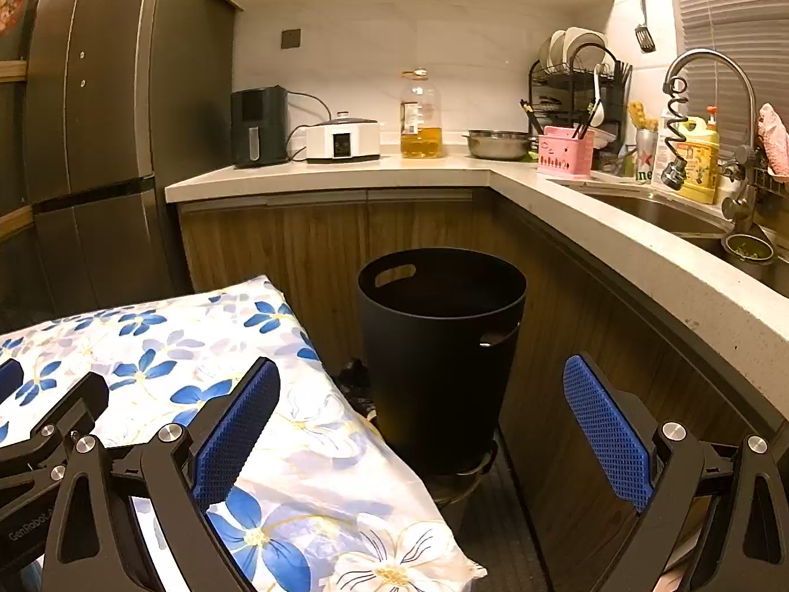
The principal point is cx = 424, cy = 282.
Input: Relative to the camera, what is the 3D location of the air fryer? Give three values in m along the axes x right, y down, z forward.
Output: [-0.591, -0.490, 1.103]
